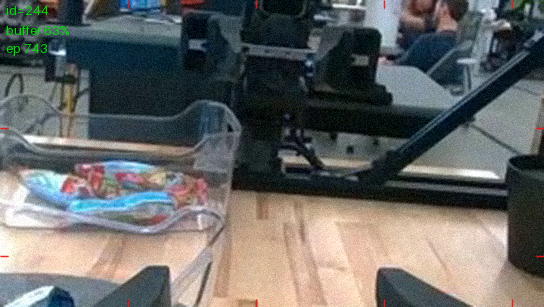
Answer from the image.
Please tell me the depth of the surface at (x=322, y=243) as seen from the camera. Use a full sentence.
Seen from the camera, the surface at (x=322, y=243) lies at a depth of 21.7 inches.
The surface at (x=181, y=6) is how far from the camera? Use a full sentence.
Looking through the camera, the surface at (x=181, y=6) is about 54.5 inches away.
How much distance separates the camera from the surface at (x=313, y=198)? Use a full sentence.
The surface at (x=313, y=198) has a depth from the camera of 26.0 inches.
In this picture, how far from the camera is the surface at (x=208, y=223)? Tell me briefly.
The depth of the surface at (x=208, y=223) is 21.0 inches.
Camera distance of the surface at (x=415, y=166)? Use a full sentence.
The picture puts the surface at (x=415, y=166) at a depth of 30.7 inches.
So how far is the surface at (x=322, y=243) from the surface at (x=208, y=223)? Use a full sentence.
distance from the surface at (x=322, y=243) to the surface at (x=208, y=223) is roughly 4.1 inches
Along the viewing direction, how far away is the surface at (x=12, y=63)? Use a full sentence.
Relative to the camera, the surface at (x=12, y=63) sits at a depth of 166.1 inches.
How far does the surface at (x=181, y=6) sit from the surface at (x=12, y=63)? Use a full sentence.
From the surface at (x=12, y=63) to the surface at (x=181, y=6) it is 129.7 inches.
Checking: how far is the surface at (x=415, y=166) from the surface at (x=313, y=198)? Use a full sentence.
distance from the surface at (x=415, y=166) to the surface at (x=313, y=198) is roughly 7.1 inches
